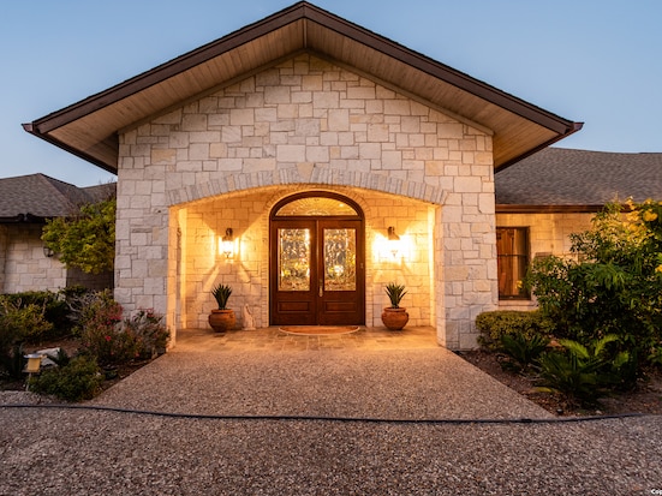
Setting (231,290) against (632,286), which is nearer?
(632,286)

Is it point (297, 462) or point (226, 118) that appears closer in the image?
point (297, 462)

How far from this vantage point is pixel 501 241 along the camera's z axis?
8.70 m

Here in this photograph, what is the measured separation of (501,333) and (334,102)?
4642 mm

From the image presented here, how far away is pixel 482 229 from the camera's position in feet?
21.5

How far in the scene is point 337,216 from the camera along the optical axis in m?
8.89

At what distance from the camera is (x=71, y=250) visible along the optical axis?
24.6 feet

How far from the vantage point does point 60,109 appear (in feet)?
17.9

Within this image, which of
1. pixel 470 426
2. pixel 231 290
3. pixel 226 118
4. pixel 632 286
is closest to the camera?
pixel 470 426

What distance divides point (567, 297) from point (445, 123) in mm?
3407

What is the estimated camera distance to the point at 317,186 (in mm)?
6699

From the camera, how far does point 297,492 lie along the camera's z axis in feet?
7.44

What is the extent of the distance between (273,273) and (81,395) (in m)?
5.16

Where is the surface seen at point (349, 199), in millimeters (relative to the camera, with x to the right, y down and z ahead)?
(416, -1140, 8878)

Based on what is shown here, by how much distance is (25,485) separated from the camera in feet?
7.52

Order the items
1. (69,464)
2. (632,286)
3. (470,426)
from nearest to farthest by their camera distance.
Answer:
(69,464) → (470,426) → (632,286)

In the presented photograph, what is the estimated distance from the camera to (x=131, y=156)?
6283 mm

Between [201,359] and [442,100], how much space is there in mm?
5825

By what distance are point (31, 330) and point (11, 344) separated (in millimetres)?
1909

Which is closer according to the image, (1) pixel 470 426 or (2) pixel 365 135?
(1) pixel 470 426

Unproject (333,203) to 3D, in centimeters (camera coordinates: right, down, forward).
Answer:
(5, -106, 892)

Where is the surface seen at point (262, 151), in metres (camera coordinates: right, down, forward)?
(-1.18, -1.65, 6.38)

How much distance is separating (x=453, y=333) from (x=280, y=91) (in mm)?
5109
